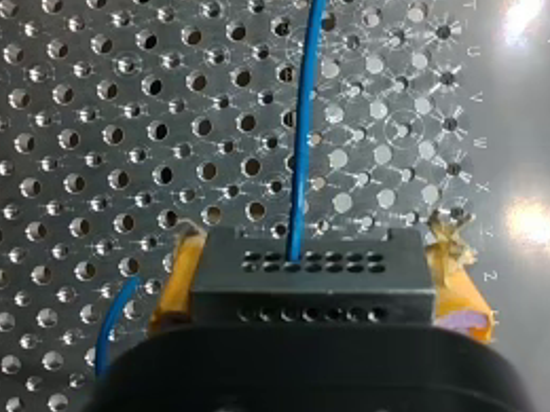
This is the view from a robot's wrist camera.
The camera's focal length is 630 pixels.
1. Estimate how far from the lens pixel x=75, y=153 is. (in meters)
0.304 meters
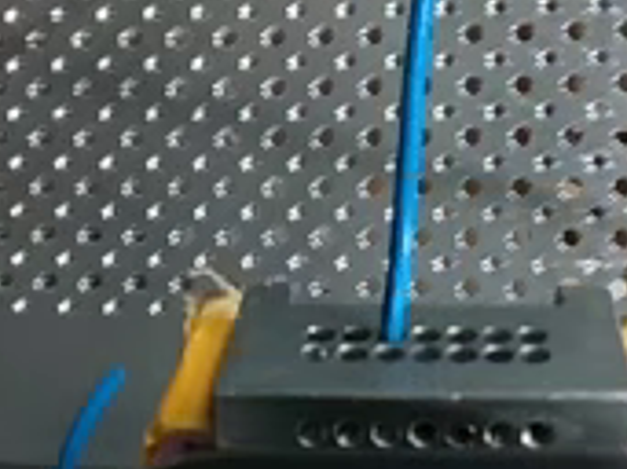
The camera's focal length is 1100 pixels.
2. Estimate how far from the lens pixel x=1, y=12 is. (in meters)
0.508 meters
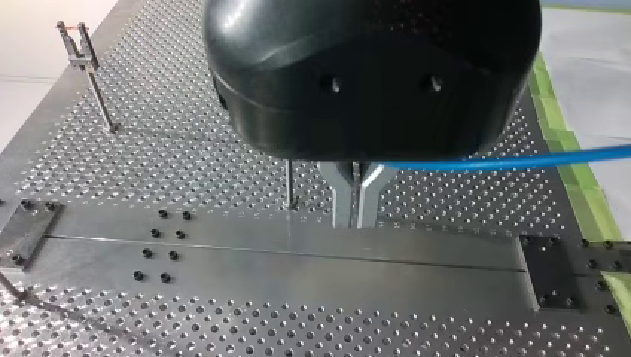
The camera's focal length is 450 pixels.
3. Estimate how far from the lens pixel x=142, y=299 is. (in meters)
0.498 meters
